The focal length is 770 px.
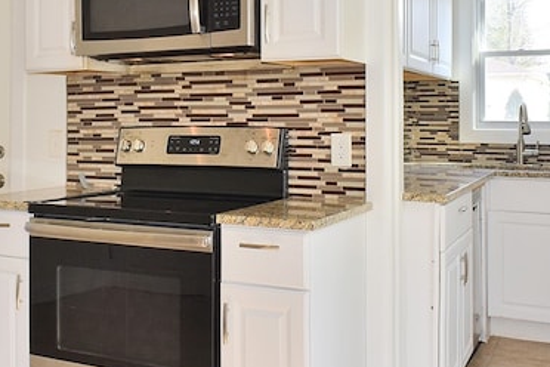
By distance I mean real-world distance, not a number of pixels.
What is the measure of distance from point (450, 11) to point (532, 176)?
1097mm

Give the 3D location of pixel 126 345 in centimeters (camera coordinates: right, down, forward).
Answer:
(-49, 54, 255)

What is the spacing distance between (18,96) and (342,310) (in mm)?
1823

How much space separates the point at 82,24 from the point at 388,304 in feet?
5.08

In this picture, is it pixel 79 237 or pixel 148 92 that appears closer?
pixel 79 237

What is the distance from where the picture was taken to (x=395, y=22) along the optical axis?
276 cm

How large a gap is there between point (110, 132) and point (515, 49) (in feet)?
8.62

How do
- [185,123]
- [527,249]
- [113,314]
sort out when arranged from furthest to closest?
1. [527,249]
2. [185,123]
3. [113,314]

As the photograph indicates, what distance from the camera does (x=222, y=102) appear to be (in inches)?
120

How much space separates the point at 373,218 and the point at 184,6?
1.01 m

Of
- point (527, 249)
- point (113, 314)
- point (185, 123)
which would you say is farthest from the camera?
point (527, 249)

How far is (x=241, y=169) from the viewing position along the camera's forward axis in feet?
9.68

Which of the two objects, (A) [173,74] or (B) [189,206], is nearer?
(B) [189,206]

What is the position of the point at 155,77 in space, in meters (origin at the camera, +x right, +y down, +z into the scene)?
(-0.50, -0.44, 3.19)

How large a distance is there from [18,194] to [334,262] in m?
1.34

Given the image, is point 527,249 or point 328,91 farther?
point 527,249

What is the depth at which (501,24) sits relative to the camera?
4730 millimetres

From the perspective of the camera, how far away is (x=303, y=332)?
229cm

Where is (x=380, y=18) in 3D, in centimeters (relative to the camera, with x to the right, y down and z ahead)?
(37, -58, 276)

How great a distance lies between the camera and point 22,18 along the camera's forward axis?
340 centimetres

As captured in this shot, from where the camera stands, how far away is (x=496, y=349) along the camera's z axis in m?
3.99

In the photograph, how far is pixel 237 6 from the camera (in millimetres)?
2625

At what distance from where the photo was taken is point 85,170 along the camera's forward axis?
3336 mm
